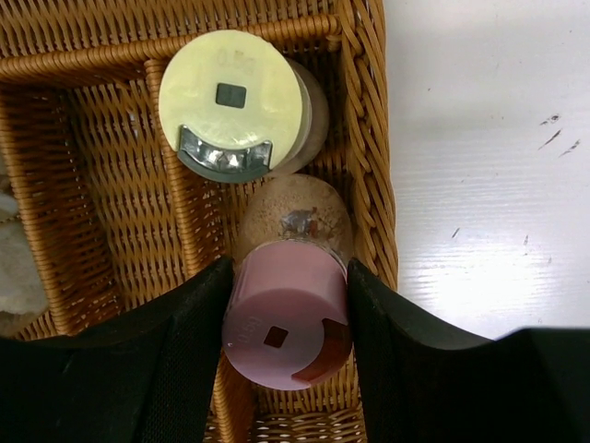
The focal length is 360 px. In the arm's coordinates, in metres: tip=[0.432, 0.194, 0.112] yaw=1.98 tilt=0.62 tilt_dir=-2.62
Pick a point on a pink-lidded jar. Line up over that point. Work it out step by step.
Pink-lidded jar: at (286, 323)
Where the gripper would land: (288, 265)
Gap right in the picture ≈ 0.004 m
Gap up in the picture ≈ -0.007 m
Picture right, in the arm's axes = (cos(yaw), sin(yaw)) = (cos(1.98), sin(1.98)) = (-0.398, 0.917)
Picture up, in the arm's axes = (-sin(yaw), cos(yaw)) = (-0.917, -0.398)
Move = gap right × picture right + gap up × picture up = 0.004 × (-0.398, 0.917) + (-0.007) × (-0.917, -0.398) = (0.005, 0.006) m
Target = tip + move = (0.432, 0.194) + (0.005, 0.006) = (0.437, 0.200) m
Length of the move = √(0.005² + 0.006²) = 0.008 m
Lined up to begin with (within 0.02 m)? 0.008 < 0.02, so yes
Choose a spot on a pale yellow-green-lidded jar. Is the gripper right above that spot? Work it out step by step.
Pale yellow-green-lidded jar: at (230, 101)
Where the gripper would land: (288, 265)
Gap right in the picture ≈ -0.015 m
Gap up in the picture ≈ 0.063 m
Picture right, in the arm's axes = (cos(yaw), sin(yaw)) = (cos(1.98), sin(1.98)) = (-0.398, 0.917)
Picture up, in the arm's axes = (-sin(yaw), cos(yaw)) = (-0.917, -0.398)
Move = gap right × picture right + gap up × picture up = -0.015 × (-0.398, 0.917) + 0.063 × (-0.917, -0.398) = (-0.052, -0.039) m
Target = tip + move = (0.432, 0.194) + (-0.052, -0.039) = (0.380, 0.155) m
Length of the move = √((-0.052)² + (-0.039)²) = 0.065 m
Lined up (within 0.02 m)? 0.065 ≥ 0.02, so no
